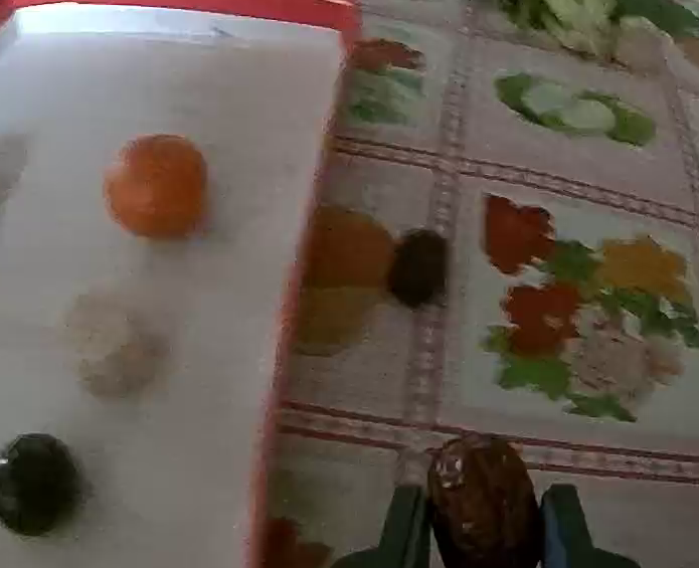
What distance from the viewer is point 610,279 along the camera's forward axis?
8.65 inches

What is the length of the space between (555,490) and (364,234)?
13.4 cm

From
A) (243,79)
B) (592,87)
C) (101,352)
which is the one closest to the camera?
(101,352)

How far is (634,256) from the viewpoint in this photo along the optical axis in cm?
22.8

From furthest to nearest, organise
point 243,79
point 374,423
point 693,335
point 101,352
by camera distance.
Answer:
point 243,79, point 693,335, point 374,423, point 101,352

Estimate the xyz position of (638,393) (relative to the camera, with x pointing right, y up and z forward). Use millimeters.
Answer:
(97, -37, 190)

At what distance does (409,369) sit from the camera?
0.19 meters

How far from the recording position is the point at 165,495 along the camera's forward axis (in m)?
0.16

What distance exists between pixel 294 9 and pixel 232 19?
0.106ft

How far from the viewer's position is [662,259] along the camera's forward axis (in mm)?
229

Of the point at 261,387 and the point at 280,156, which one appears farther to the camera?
the point at 280,156

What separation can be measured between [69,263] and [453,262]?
137 millimetres

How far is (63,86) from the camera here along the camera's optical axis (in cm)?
26.3

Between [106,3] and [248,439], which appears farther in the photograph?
[106,3]

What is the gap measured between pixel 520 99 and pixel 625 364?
149 millimetres

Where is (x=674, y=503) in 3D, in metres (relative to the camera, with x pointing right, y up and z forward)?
(0.100, -0.069, 0.166)

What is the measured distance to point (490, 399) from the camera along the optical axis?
18.6 cm

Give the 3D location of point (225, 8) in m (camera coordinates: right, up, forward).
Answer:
(-0.067, 0.137, 0.285)

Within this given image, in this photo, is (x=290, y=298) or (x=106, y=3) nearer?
(x=290, y=298)

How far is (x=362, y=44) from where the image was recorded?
0.30m

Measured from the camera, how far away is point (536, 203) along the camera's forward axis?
0.24 metres

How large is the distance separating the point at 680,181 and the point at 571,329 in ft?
0.39

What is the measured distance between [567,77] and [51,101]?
0.849 ft
